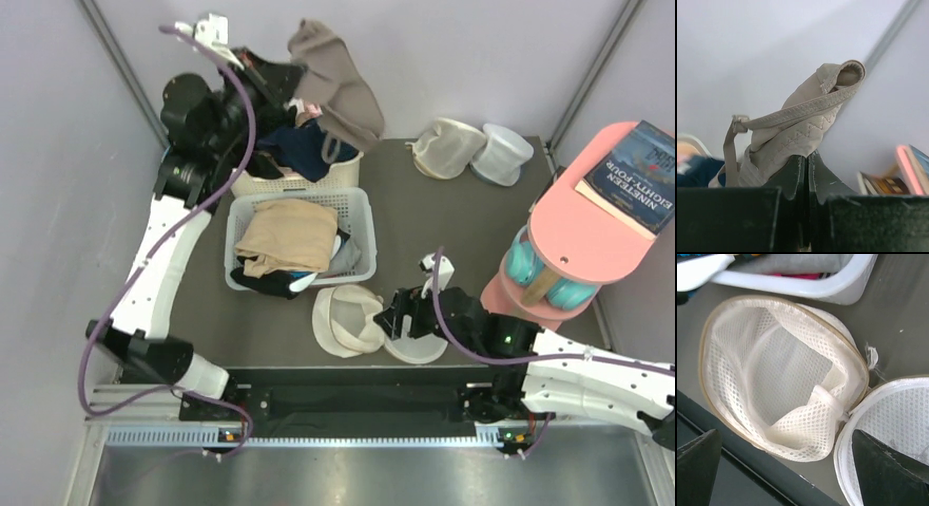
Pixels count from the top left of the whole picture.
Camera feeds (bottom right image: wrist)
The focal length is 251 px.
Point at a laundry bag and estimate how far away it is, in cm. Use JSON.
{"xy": [780, 382], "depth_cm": 28.8}
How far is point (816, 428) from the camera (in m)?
0.235
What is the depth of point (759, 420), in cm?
26.2
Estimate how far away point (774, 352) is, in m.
0.284
